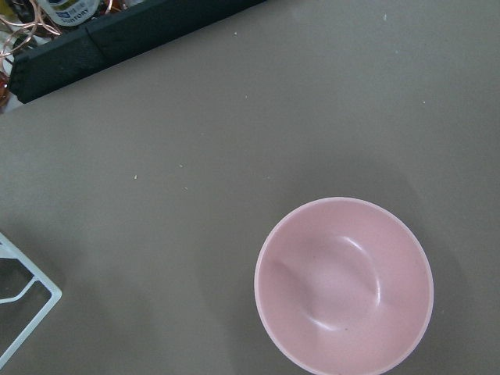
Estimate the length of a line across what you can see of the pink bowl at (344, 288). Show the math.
True size ≈ 13.7 cm
Edges: (255, 286), (433, 286)
Size in pixels = 433 − 255 = 178 px
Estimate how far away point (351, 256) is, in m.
0.337
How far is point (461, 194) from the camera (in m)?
0.344
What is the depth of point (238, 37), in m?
0.395
